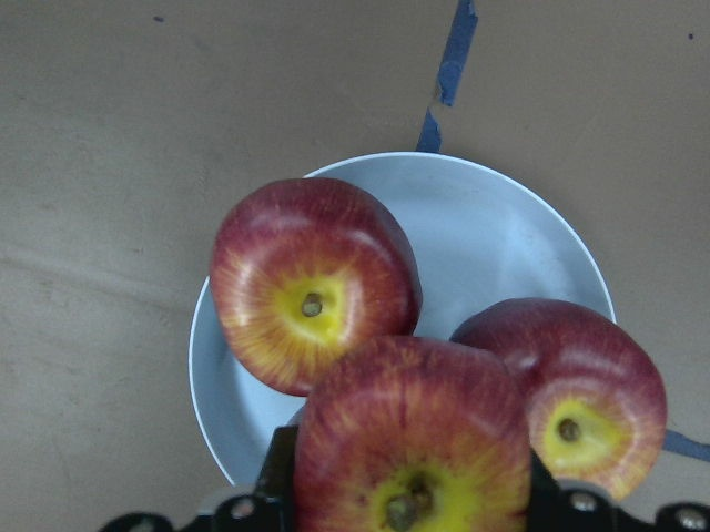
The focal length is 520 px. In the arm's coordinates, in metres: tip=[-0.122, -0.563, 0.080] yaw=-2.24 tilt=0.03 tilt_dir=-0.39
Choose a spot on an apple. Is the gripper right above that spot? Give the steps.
Apple: at (590, 385)
Going straight down, the gripper lands at: (386, 378)
Gap right in the picture ≈ 0.066 m
Gap up in the picture ≈ 0.017 m
Picture right, in the arm's axes = (cos(yaw), sin(yaw)) = (cos(-2.24), sin(-2.24)) = (-0.620, -0.784)
Picture up, in the arm's axes = (-sin(yaw), cos(yaw)) = (0.784, -0.620)
Move = gap right · picture right + gap up · picture up = 0.066 · (-0.620, -0.784) + 0.017 · (0.784, -0.620) = (-0.028, -0.062) m
New position = tip + move = (-0.122, -0.563) + (-0.028, -0.062) = (-0.150, -0.625) m
Distance to move = √((-0.028)² + (-0.062)²) = 0.068 m
Lined up (within 0.02 m)? 0.068 ≥ 0.02, so no
